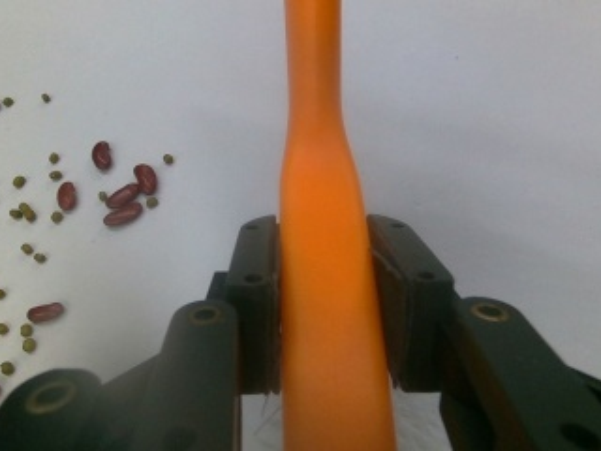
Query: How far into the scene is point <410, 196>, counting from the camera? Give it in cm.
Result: 18.1 cm
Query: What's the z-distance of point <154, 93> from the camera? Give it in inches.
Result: 8.5 in
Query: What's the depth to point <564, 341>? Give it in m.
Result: 0.151 m
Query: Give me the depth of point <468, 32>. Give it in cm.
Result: 22.7 cm
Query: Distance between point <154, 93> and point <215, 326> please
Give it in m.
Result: 0.185 m
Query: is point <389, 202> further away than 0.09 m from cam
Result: Yes
